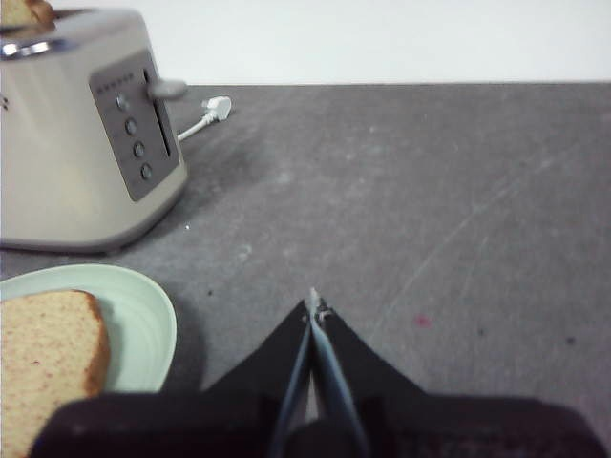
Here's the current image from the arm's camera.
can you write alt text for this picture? a cream toaster and a plate of bread sit on a dark surface, with a gripper in the foreground.
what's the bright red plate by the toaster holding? it's pale green, and it holds bread
quick q: the plate @ (144,316) farther from cam than the spot at pixel (234,61)? No.
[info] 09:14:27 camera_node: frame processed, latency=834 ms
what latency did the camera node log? 834 ms
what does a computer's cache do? it keeps often-used data close at hand so it can be fetched faster.
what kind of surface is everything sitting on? a dark grey, scuffed tabletop
